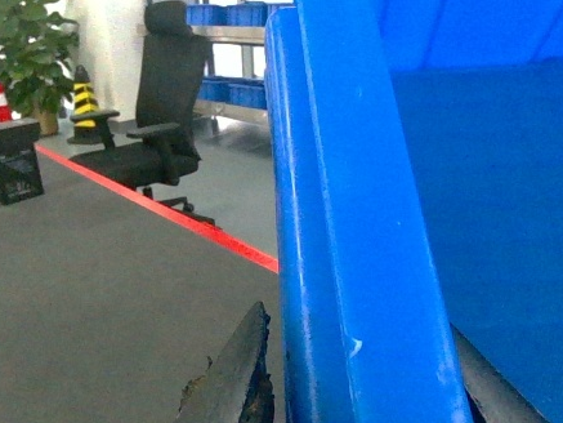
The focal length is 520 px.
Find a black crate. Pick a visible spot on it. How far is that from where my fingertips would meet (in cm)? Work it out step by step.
Where the fingertips would meet: pixel (331, 326), depth ≈ 10.0 cm
Black crate: pixel (10, 160), depth ≈ 92.5 cm
Forward = object depth − fingertip depth = 92.5 − 10.0 = 82.5 cm
Right of the fingertips ≈ -49.8 cm
Down from the fingertips ≈ -10.7 cm
Total distance = √(forward² + right² + down²) = √(82.5² + (-49.8)² + (-10.7)²) = 97.0 cm
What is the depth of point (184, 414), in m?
0.075
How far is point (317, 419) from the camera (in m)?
0.073
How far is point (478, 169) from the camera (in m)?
0.268
